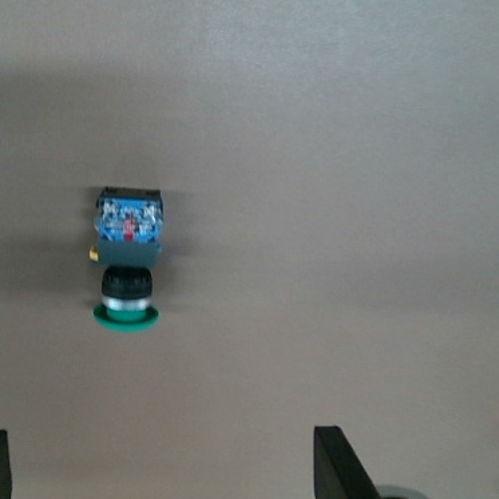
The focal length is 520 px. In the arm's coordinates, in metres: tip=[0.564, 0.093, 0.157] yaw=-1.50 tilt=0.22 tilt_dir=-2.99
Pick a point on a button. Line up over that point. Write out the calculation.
Button: at (129, 261)
Going straight down, the gripper lands at: (170, 260)
Offset right in the image ≈ -0.021 m
Offset up in the image ≈ 0.011 m
Image right, in the arm's axes = (cos(yaw), sin(yaw)) = (cos(-1.50), sin(-1.50)) = (0.071, -0.997)
Image up, in the arm's axes = (-sin(yaw), cos(yaw)) = (0.997, 0.071)
Move = offset right × image right + offset up × image up = -0.021 × (0.071, -0.997) + 0.011 × (0.997, 0.071) = (0.009, 0.022) m
Goal = tip + move = (0.564, 0.093) + (0.009, 0.022) = (0.573, 0.115) m
Length of the move = √(0.009² + 0.022²) = 0.024 m
Lined up to begin with (within 0.02 m)? 0.024 ≥ 0.02, so no
